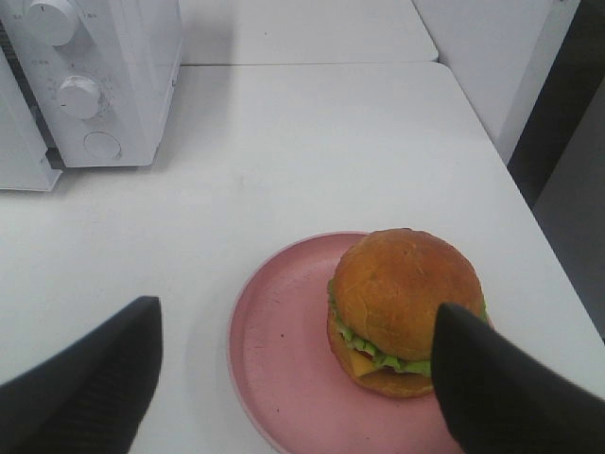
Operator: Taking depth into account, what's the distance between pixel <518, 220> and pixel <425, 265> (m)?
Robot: approx. 0.225 m
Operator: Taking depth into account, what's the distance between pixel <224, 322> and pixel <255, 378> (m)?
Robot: approx. 0.062 m
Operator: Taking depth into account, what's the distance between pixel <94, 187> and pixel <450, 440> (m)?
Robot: approx. 0.415 m
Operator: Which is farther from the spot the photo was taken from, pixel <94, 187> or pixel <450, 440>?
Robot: pixel <94, 187>
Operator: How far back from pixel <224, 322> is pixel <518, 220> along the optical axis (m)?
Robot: approx. 0.088 m
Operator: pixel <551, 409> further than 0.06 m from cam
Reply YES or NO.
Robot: YES
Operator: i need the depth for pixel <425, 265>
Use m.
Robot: approx. 0.312 m
